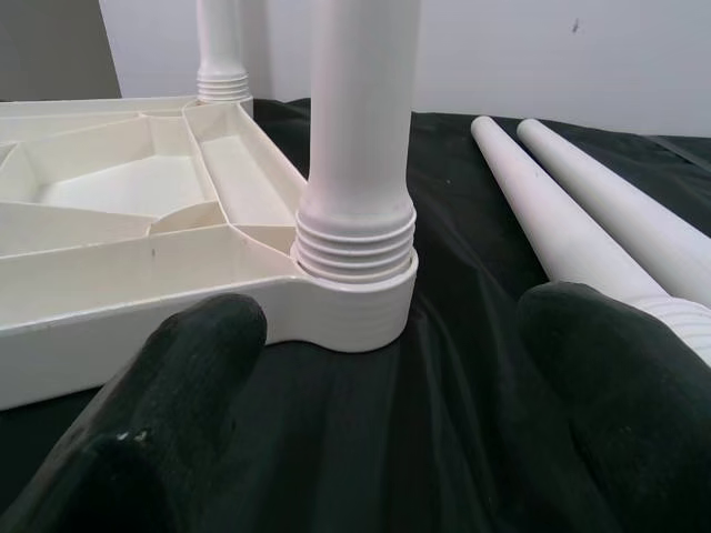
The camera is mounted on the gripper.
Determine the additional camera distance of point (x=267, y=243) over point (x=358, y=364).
Depth difference is 2.8 cm.
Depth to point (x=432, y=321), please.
Approximately 19.8 cm.
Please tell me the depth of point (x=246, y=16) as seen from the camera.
Close to 45.7 cm.
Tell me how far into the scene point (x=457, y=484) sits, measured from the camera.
Its depth is about 13.0 cm.
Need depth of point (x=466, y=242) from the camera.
The camera is 25.4 cm from point (x=466, y=242).
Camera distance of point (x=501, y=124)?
Roughly 46.3 cm.
